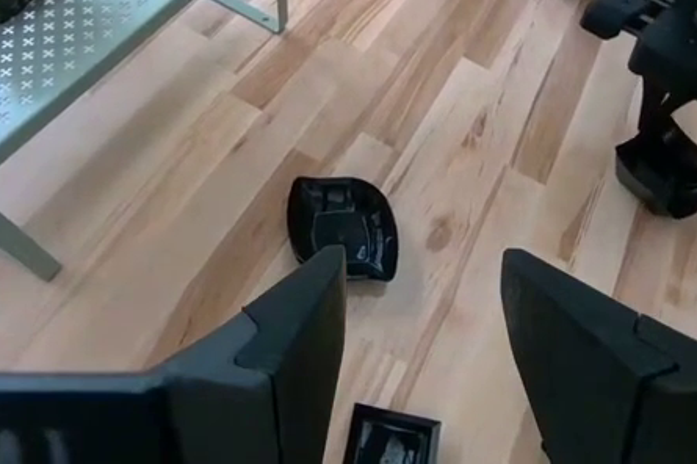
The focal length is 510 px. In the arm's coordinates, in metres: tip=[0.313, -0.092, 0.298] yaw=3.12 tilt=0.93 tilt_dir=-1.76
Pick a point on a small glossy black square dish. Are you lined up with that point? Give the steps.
Small glossy black square dish: pixel (392, 438)
Where the gripper would land if lowered straight down: (310, 434)
Gap right in the picture ≈ 0.056 m
Gap up in the picture ≈ -0.002 m
Picture right, in the arm's axes = (cos(yaw), sin(yaw)) = (cos(3.12), sin(3.12)) = (-1.000, 0.022)
Picture up, in the arm's axes = (-sin(yaw), cos(yaw)) = (-0.022, -1.000)
Move = gap right * picture right + gap up * picture up = 0.056 * (-1.000, 0.022) + (-0.002) * (-0.022, -1.000) = (-0.056, 0.003) m
Target = tip + move = (0.313, -0.092) + (-0.056, 0.003) = (0.257, -0.089) m
Length of the move = sqrt((-0.056)^2 + 0.003^2) = 0.056 m
Lined up (within 0.02 m)? 0.056 >= 0.02, so no
